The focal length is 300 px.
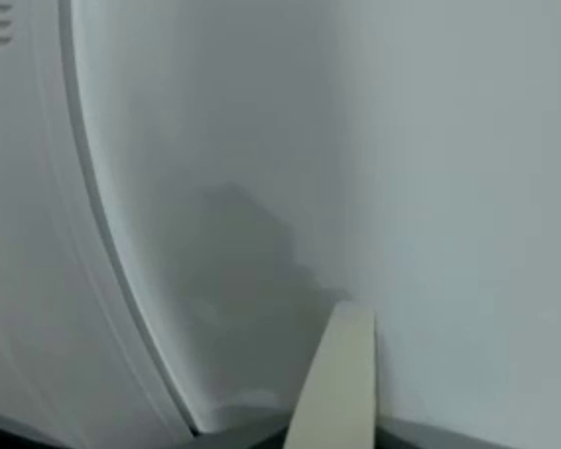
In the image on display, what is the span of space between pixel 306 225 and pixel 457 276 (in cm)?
10.9

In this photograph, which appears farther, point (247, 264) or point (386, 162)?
point (247, 264)

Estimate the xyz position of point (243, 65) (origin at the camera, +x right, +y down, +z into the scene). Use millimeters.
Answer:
(-26, -102, 185)

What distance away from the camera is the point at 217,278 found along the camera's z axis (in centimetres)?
24.5

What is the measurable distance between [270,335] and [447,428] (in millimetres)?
193

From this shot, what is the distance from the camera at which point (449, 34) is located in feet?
0.446

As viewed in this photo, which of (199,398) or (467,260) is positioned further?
(199,398)

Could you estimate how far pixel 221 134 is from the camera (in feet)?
0.672

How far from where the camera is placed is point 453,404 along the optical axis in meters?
0.203

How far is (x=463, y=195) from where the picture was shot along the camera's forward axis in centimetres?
15.9

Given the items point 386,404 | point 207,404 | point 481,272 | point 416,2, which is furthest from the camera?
point 207,404

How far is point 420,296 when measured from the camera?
7.37 inches

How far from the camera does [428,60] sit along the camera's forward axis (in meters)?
0.145

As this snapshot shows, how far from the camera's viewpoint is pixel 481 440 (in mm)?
201

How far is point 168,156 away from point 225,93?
0.067 metres

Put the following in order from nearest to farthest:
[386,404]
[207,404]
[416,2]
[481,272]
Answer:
[416,2]
[481,272]
[386,404]
[207,404]

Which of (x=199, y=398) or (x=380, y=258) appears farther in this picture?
(x=199, y=398)

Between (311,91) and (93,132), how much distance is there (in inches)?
7.77

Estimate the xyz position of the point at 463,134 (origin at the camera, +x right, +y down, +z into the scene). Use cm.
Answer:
(10.3, -5.4, 14.9)

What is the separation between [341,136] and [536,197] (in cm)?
12.6

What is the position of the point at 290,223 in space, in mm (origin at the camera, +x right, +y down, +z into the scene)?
(7, -1, 206)

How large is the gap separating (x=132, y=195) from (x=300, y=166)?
0.152 metres

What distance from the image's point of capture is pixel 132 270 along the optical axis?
28.0cm
